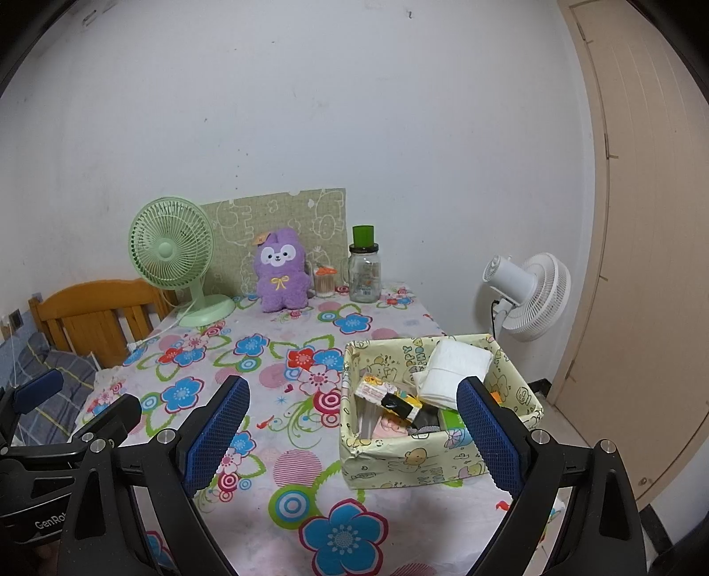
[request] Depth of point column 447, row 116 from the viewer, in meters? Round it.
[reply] The camera is 0.65 meters from point column 447, row 116.
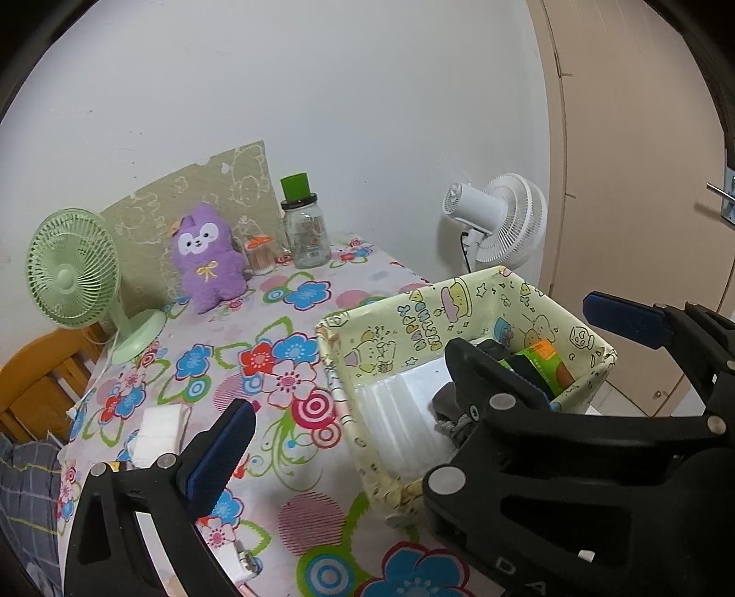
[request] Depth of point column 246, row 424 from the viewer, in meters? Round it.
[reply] The camera is 0.10 meters from point column 246, row 424.
